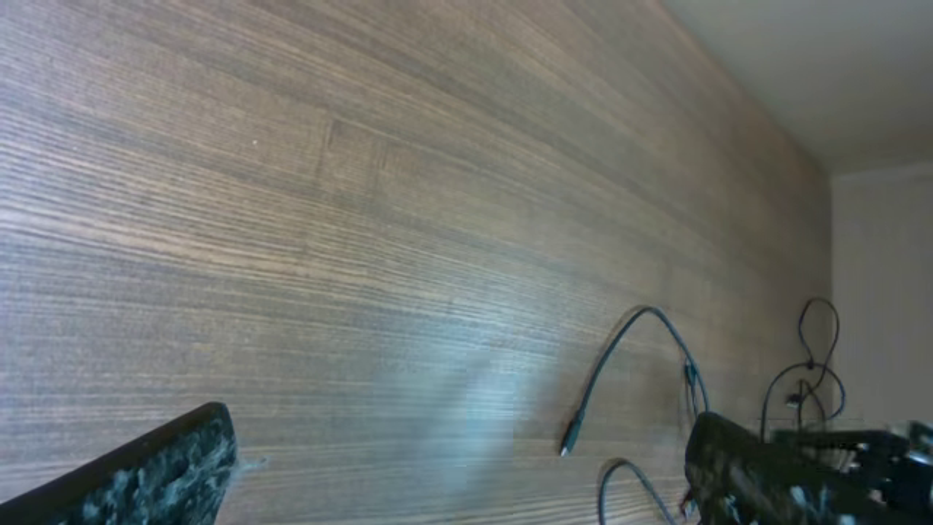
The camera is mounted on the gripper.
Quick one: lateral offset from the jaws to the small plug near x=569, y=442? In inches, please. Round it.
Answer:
3 in to the right
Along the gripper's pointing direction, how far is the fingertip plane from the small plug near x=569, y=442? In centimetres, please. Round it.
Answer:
21 cm
